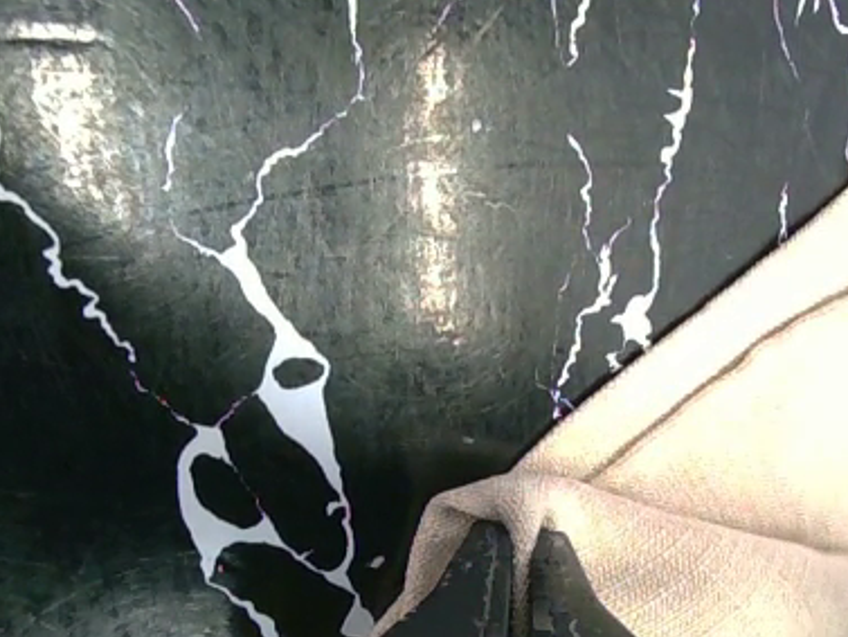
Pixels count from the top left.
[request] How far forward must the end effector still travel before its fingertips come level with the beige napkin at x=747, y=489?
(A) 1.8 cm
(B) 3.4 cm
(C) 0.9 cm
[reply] B
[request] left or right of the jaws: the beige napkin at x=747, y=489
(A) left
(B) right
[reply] B
